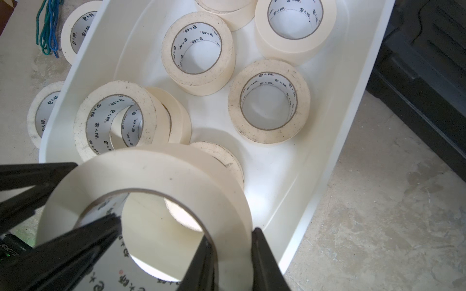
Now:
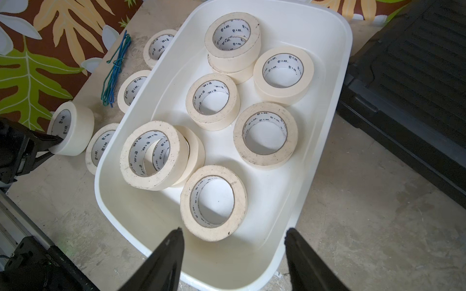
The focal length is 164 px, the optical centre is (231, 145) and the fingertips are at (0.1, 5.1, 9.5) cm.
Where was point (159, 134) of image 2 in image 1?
[127, 99]
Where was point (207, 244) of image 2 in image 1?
[195, 234]
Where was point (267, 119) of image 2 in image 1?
[270, 83]
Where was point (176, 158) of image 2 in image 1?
[153, 135]
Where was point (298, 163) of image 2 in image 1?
[307, 140]
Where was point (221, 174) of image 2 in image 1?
[213, 153]
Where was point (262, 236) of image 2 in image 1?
[261, 222]
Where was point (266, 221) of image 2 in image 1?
[266, 205]
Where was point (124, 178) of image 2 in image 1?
[84, 161]
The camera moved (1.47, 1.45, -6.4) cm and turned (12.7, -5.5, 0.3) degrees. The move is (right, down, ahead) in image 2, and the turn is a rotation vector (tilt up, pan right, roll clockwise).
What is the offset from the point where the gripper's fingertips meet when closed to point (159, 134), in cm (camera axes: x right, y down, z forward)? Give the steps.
In image 1: (127, 99)
Lens distortion: small
With the camera's turn undone = (127, 99) rotated by (-12.7, 5.5, -0.3) degrees = (151, 138)
Parallax in x = 151 - 159 = -8 px, too small to triangulate
Depth ≈ 31.4 cm
Right of the camera ≈ -13.9 cm
Down from the camera ≈ -2.0 cm
From the fingertips = (right, down, depth) - fingertips = (-13.9, -2.0, 31.4) - (0.1, 5.1, 9.5) = (-14.0, -7.1, 21.9) cm
Between the fingers? no
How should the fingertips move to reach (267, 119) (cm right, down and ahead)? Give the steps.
In image 1: (270, 83)
Lens distortion: small
With the camera's turn undone = (270, 83) rotated by (-12.7, 5.5, -0.3) degrees = (284, 121)
Parallax in x = 284 - 267 = 17 px
Pixels from centre = 284 - 231 = 53 px
Depth = (focal length · move right - pixels from centre · move ahead) / parallax = (164 · 1.47 - 53 · (-6.4)) / 17 = (241.08 - (-339.2)) / 17 = 580.28 / 17 = 34.1 cm
Right of the camera ≈ 7.4 cm
Down from the camera ≈ -4.9 cm
From the fingertips = (right, down, depth) - fingertips = (7.4, -4.9, 34.1) - (0.1, 5.1, 9.5) = (7.3, -10.0, 24.6) cm
Between the fingers? no
